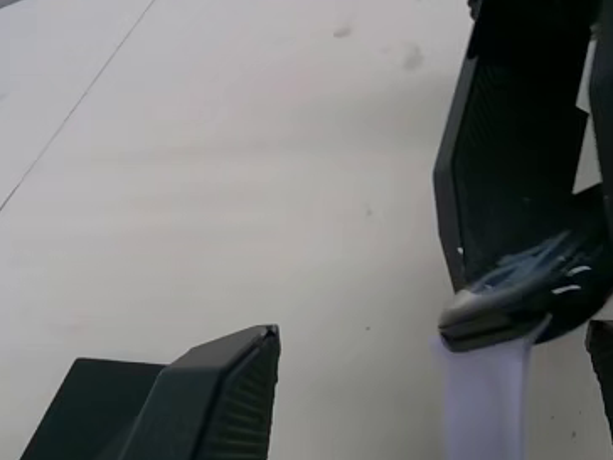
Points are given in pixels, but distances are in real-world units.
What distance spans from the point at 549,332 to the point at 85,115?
1.136ft

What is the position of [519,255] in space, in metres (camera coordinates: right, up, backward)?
(0.034, -0.004, -0.102)

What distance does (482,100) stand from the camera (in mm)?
126

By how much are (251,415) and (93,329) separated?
20.0cm

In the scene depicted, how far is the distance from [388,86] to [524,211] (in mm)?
193

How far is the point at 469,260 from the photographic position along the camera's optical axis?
11.0cm

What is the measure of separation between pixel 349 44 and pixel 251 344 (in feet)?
0.903

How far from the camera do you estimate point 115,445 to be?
0.068 meters

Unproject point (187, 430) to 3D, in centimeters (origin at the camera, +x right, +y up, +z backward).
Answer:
(-1.2, -2.0, -6.6)

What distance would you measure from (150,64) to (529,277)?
34.9 centimetres

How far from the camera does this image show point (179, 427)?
0.066m

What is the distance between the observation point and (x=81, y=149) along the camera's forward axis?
36.2 centimetres

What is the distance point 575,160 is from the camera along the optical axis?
0.415 ft

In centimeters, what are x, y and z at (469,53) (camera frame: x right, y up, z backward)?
(3.3, 3.6, -13.3)

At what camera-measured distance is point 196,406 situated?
68 millimetres

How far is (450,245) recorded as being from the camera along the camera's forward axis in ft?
0.377

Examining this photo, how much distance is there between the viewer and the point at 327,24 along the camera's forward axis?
14.07 inches
